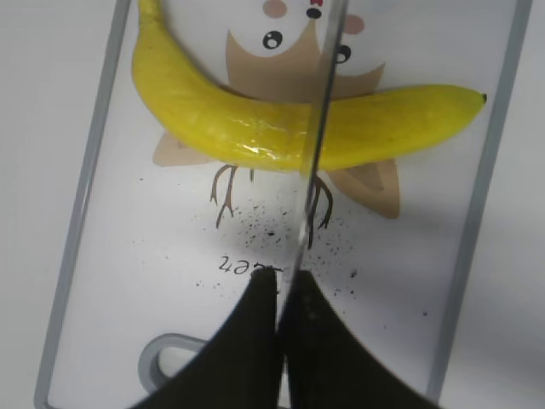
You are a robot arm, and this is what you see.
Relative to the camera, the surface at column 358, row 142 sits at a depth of 0.20m.
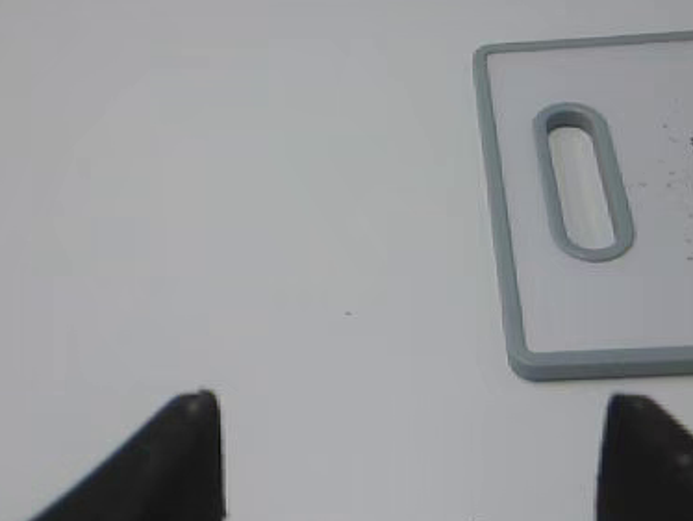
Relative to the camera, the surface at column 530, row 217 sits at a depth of 0.45m.
